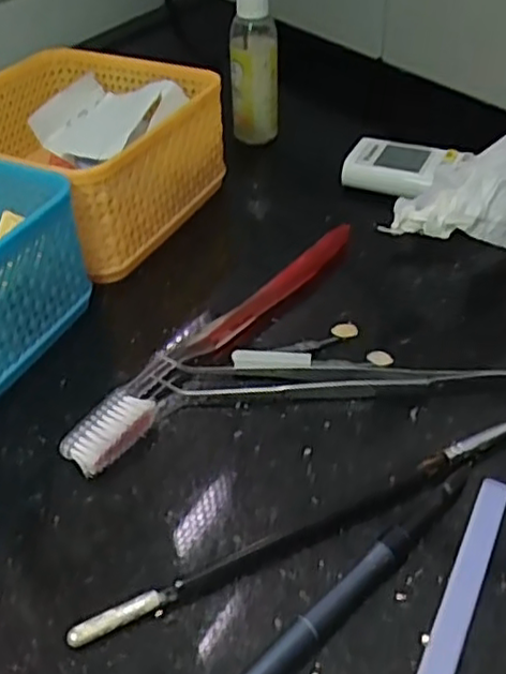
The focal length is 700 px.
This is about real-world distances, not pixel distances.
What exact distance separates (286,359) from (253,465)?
5.2 cm

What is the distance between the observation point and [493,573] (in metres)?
0.230

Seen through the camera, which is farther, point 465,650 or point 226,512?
point 226,512

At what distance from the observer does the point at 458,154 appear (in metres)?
0.435

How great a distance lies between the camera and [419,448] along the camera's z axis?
270 mm

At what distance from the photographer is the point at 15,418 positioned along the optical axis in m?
0.285

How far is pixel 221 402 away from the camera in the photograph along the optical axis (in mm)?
290

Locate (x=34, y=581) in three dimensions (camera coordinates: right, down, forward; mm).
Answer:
(-71, 80, 233)

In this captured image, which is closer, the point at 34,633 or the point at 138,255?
the point at 34,633

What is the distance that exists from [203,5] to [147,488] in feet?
2.102

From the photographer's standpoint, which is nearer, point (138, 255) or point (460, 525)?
point (460, 525)

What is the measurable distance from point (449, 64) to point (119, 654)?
0.684m

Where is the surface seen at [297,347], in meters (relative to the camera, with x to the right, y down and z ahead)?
(0.019, 0.005, 0.307)

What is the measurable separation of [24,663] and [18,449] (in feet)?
0.278

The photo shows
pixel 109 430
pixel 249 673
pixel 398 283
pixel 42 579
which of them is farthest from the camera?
pixel 398 283

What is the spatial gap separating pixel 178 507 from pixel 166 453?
26 millimetres

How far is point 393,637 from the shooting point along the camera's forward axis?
215 millimetres

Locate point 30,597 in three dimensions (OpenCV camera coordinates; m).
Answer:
(-0.071, 0.084, 0.229)

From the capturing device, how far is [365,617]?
0.722ft

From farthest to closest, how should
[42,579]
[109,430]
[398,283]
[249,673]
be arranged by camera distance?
[398,283] > [109,430] > [42,579] > [249,673]

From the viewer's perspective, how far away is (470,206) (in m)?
0.355

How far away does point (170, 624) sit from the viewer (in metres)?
0.222

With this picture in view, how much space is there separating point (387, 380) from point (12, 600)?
15.8 cm
